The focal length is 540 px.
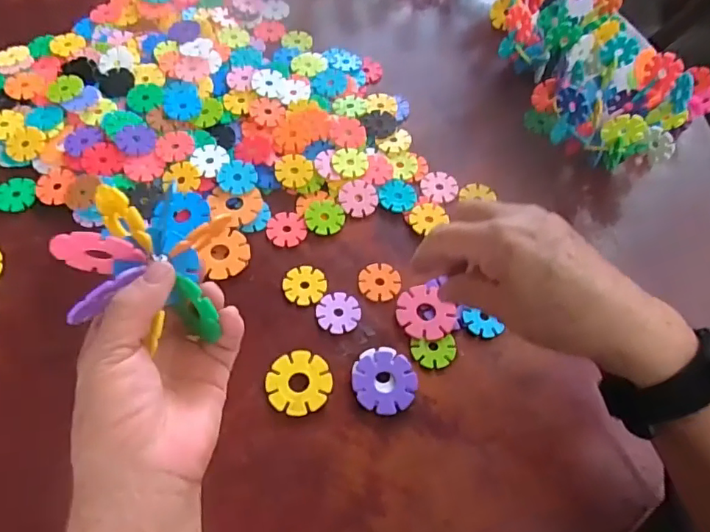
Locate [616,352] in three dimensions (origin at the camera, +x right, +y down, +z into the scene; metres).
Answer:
(0.124, 0.041, 0.258)

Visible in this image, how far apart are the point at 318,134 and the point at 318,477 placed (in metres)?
0.276

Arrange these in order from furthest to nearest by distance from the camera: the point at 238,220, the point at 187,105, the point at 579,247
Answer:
the point at 187,105 > the point at 238,220 > the point at 579,247

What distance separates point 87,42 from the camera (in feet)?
1.643

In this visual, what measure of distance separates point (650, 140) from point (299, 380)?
33.6 cm

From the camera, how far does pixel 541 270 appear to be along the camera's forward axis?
26.9cm

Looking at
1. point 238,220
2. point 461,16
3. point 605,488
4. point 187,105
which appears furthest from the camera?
point 461,16

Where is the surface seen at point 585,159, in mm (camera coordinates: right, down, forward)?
(200, -93, 470)

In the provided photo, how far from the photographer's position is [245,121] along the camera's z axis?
1.546 feet

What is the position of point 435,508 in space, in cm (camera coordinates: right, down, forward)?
(4.9, 14.8, 33.0)

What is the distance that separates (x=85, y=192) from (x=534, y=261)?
33.9 centimetres

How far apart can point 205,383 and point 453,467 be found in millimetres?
165

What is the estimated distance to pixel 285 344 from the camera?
38.0 cm

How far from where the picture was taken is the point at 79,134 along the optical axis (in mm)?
449

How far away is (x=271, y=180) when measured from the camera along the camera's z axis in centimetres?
44.5

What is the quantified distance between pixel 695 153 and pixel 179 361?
465mm

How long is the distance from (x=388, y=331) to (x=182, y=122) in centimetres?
25.2

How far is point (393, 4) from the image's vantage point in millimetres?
617

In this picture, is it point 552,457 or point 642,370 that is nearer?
point 642,370

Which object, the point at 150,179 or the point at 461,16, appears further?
the point at 461,16

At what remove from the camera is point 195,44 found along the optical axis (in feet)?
1.660

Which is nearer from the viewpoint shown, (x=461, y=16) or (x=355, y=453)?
(x=355, y=453)

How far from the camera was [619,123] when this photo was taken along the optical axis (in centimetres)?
40.7
